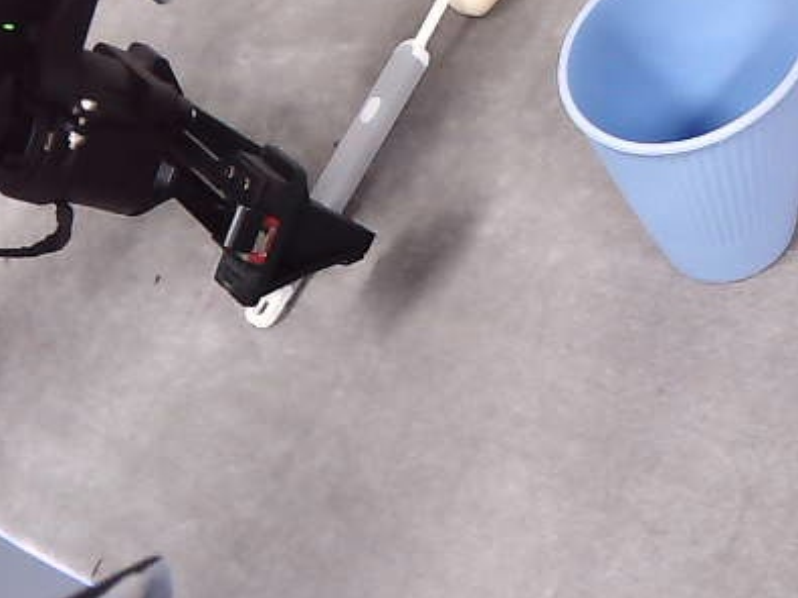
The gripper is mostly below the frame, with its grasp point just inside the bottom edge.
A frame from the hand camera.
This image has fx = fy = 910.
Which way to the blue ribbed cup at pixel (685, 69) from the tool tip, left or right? right
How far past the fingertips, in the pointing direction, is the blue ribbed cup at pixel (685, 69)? 25.5 centimeters
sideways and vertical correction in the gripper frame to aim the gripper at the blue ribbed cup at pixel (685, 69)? 7.4 centimeters right, 6.6 centimeters up
